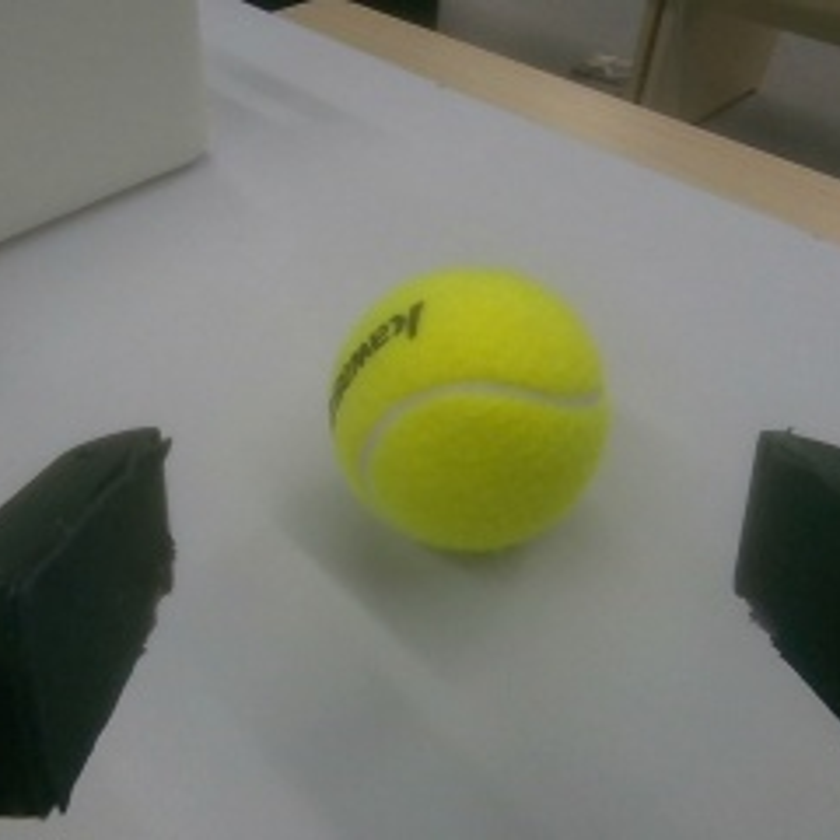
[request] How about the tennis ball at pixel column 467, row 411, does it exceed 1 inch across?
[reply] Yes.
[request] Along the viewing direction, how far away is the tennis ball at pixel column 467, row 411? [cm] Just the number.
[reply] 15.4
